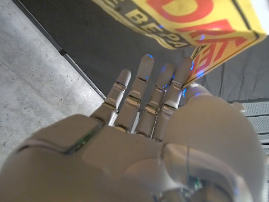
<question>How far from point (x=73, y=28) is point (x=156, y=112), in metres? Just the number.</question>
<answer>0.645</answer>
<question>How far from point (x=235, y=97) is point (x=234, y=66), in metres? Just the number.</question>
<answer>0.213</answer>
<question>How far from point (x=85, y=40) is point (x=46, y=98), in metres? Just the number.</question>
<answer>0.334</answer>
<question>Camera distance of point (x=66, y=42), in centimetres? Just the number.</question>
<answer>67.4</answer>
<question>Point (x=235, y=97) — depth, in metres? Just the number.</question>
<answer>0.667</answer>
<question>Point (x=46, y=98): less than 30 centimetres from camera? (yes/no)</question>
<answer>No.</answer>
